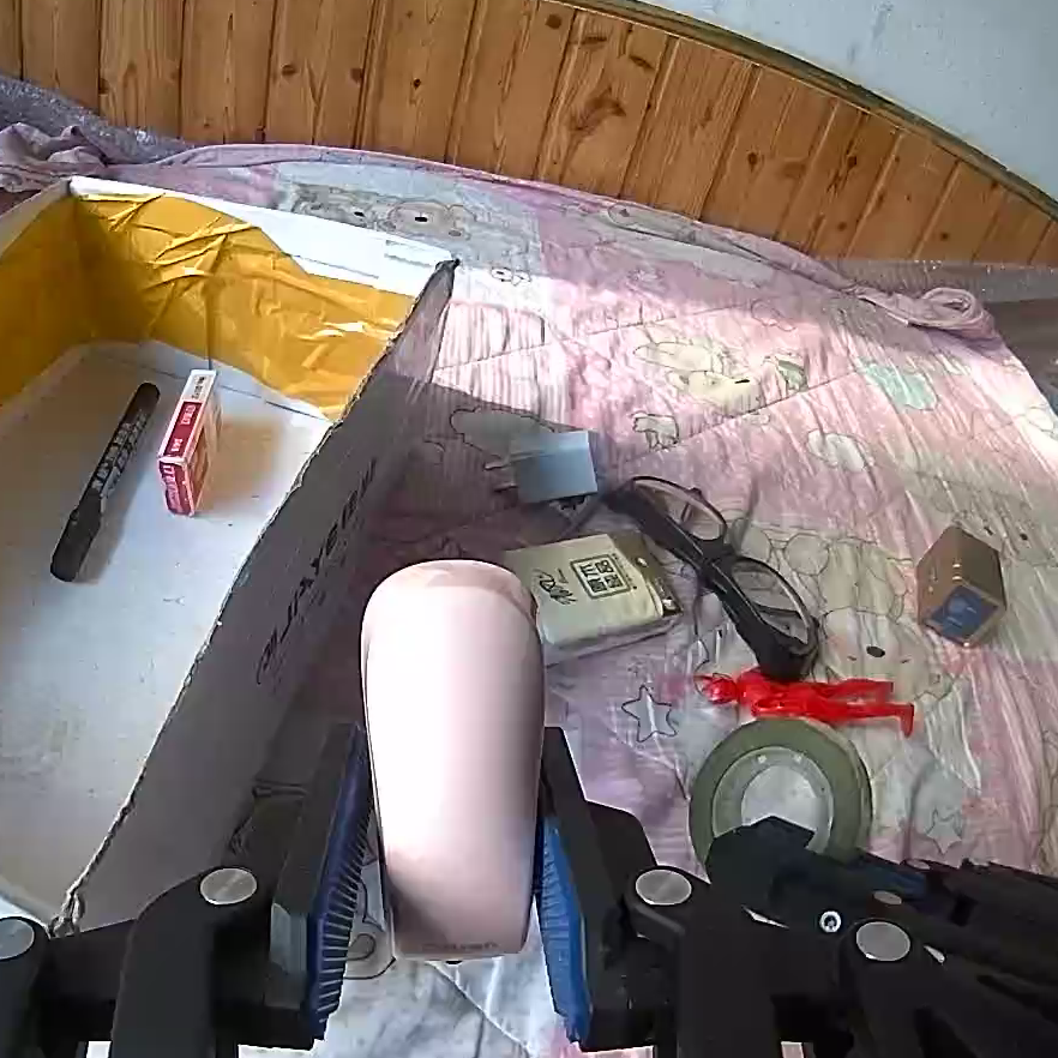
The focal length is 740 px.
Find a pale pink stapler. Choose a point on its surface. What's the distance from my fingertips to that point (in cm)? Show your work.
Where the fingertips would meet: pixel (442, 747), depth ≈ 13.1 cm
Pale pink stapler: pixel (450, 738), depth ≈ 9.3 cm
Ahead = object depth − fingertip depth = 9.3 − 13.1 = -3.8 cm
Right of the fingertips ≈ 0.1 cm
Down from the fingertips ≈ -1.1 cm
Straight-line distance = √(ahead² + right² + down²) = √((-3.8)² + 0.1² + (-1.1)²) = 4.0 cm
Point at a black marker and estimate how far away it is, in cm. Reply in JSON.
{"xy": [102, 481], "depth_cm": 33.6}
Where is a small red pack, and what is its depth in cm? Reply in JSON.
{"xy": [190, 445], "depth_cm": 33.2}
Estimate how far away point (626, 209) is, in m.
0.684
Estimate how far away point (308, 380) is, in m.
0.391
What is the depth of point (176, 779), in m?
0.163
